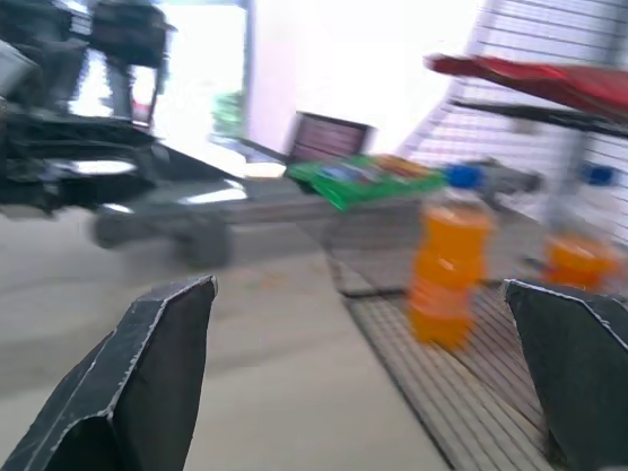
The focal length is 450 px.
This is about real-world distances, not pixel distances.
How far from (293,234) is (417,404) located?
12.10 inches

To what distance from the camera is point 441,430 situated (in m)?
0.298

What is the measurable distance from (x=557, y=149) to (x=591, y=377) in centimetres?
86.3

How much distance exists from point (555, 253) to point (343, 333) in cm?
20.6

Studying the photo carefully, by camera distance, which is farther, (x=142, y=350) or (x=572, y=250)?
(x=572, y=250)

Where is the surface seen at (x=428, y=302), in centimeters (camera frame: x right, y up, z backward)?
(9.7, -5.7, -37.2)

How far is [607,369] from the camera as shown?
6.8 centimetres

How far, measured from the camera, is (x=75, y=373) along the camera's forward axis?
0.063m

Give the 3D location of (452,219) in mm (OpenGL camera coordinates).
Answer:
(110, 12, -351)

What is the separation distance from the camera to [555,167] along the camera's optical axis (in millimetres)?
821

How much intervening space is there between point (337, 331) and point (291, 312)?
49 mm

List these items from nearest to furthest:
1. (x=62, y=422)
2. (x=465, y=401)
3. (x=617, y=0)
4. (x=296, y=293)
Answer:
(x=62, y=422)
(x=465, y=401)
(x=296, y=293)
(x=617, y=0)

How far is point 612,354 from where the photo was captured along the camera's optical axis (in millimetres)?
67

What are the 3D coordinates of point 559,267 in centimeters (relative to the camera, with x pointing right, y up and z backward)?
(22.1, -2.9, -39.0)

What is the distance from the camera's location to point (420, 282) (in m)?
0.378

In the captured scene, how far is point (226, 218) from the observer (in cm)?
47.4

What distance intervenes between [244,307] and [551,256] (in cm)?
28.9

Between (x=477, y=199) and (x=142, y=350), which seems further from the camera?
(x=477, y=199)

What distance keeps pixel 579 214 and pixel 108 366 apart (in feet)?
1.379

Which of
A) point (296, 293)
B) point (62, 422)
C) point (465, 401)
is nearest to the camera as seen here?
point (62, 422)

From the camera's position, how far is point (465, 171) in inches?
13.71

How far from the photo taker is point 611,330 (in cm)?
6.8
